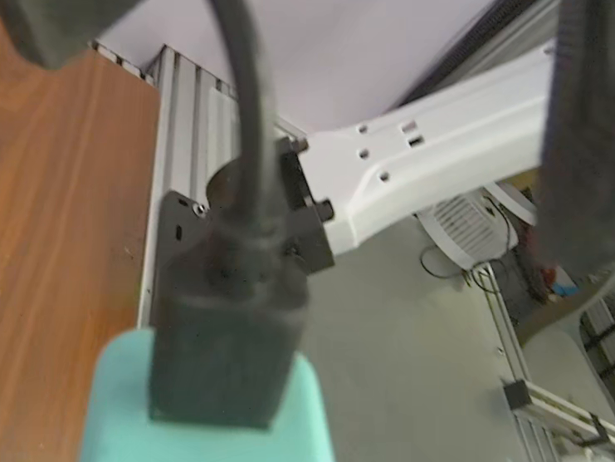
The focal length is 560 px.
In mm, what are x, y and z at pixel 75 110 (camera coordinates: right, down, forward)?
(-210, -100, 469)

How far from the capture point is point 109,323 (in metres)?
0.384

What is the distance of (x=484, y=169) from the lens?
39.2cm

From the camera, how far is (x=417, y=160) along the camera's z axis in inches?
14.99

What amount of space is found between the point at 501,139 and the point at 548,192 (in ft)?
1.021

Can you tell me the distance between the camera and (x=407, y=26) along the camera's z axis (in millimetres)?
650

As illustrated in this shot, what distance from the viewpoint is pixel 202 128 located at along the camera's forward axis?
1.942ft

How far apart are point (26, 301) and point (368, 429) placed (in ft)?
1.070

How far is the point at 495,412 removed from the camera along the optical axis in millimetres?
702

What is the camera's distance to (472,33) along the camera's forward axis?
646 millimetres

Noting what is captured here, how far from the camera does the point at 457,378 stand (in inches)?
27.09

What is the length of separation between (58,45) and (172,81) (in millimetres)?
550

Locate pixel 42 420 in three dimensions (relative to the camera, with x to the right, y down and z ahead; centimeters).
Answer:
(-16.0, 10.8, 31.5)

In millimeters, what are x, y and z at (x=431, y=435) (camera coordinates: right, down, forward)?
(110, 185, 596)

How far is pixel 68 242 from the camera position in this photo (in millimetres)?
393
